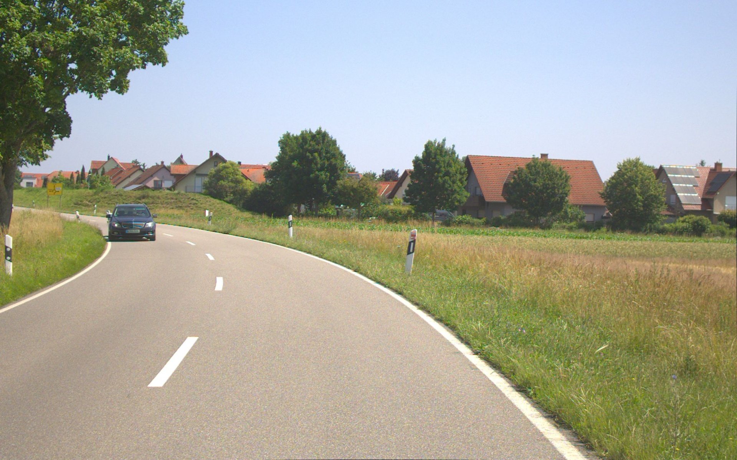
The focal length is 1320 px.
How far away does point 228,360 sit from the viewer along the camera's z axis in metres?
12.6

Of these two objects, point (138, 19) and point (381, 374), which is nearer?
point (381, 374)

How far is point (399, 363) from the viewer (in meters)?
12.5

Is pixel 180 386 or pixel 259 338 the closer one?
pixel 180 386

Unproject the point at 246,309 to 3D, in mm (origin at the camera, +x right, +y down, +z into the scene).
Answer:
(-1671, 1171, 18366)

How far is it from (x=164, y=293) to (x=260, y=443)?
540 inches

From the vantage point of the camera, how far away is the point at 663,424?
322 inches

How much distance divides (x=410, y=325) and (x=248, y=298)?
5127 millimetres

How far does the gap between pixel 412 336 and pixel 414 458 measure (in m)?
7.07

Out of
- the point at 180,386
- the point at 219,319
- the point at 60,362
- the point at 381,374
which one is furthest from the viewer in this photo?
the point at 219,319

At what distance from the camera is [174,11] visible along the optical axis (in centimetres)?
4004

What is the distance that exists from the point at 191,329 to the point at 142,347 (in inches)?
74.3

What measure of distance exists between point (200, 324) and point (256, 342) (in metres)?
2.20

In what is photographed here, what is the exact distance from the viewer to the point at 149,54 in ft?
128

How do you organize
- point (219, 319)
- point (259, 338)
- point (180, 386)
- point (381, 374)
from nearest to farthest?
point (180, 386), point (381, 374), point (259, 338), point (219, 319)

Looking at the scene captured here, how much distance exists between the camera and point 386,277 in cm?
2520

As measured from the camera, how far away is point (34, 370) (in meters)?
11.9

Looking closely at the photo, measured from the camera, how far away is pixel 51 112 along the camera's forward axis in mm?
38447

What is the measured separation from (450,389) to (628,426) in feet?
9.62

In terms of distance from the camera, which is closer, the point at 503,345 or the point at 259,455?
the point at 259,455

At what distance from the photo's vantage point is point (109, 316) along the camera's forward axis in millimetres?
17493

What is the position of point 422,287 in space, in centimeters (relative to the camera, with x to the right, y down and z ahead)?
(90, 99, 2100)

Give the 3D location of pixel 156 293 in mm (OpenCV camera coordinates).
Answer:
(-3480, 1131, 21773)
